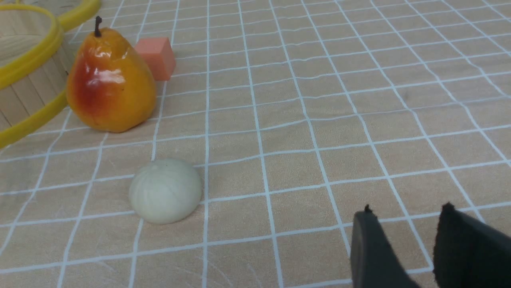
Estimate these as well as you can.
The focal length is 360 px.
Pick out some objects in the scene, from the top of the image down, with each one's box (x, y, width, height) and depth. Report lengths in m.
- yellow rimmed basket: [0, 4, 74, 144], 0.354 m
- red yellow pear: [66, 16, 90, 117], 0.314 m
- pink block: [134, 37, 42, 44], 0.396 m

